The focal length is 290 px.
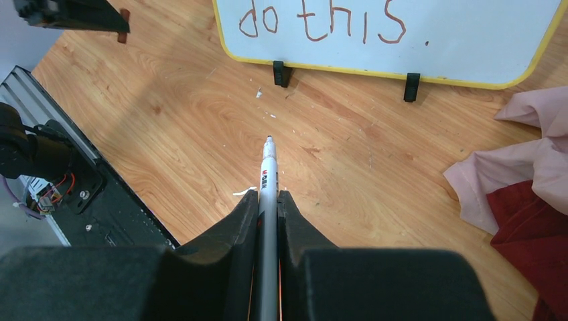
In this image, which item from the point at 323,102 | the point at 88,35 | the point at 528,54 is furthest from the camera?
the point at 88,35

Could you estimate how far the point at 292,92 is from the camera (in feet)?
1.26

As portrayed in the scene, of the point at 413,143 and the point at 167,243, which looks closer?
the point at 413,143

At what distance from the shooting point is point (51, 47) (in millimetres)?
589

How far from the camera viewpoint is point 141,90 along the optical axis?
0.48 meters

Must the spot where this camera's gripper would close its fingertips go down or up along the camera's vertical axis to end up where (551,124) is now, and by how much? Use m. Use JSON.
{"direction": "up", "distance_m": 0.047}

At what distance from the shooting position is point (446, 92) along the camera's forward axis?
323 mm

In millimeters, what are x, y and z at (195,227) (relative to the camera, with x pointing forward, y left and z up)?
(378, 112, -90)

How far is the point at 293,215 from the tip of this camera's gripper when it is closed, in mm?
45

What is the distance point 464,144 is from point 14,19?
803 mm

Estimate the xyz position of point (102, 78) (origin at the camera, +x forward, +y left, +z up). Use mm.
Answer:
(515, 322, 145)

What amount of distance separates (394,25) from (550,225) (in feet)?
0.74

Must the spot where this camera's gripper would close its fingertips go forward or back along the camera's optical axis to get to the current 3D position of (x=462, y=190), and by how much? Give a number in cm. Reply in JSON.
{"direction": "forward", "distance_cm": 11.9}

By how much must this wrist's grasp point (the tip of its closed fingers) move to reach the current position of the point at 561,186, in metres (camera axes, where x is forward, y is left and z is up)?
(0.032, -0.184, 0.002)

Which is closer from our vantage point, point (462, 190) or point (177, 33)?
point (462, 190)

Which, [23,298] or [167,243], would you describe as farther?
[167,243]

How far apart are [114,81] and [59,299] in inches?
22.28

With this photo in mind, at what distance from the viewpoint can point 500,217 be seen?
261 mm

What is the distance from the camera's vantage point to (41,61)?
589 mm

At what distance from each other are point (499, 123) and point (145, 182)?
454mm

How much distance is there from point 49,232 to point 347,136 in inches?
19.08

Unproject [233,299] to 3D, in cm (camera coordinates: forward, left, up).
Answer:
(6.7, 1.1, -3.3)

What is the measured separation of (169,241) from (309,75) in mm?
291

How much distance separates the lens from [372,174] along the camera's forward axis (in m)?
0.33

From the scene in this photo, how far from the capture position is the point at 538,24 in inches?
9.53

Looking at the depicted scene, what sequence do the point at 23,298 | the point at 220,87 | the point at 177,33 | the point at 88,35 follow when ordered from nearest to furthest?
the point at 23,298 < the point at 220,87 < the point at 177,33 < the point at 88,35

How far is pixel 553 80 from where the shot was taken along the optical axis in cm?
29.3
